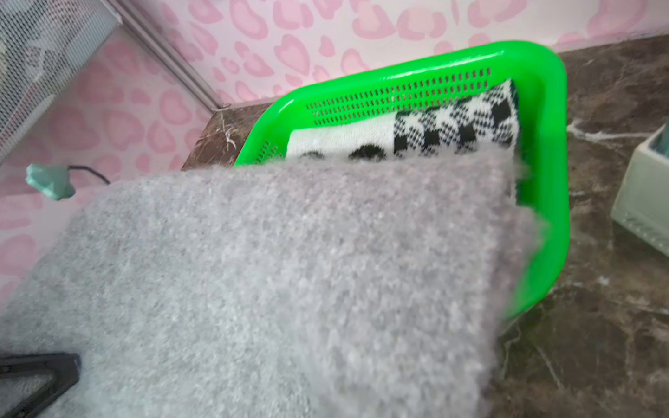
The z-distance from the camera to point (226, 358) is 149 millimetres.
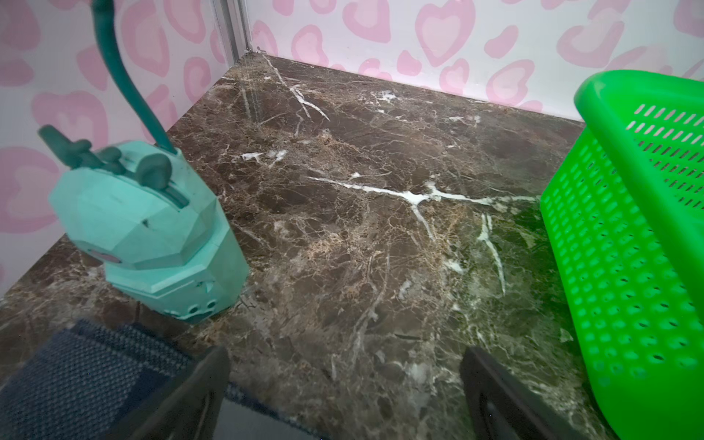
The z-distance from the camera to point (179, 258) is 112 millimetres.
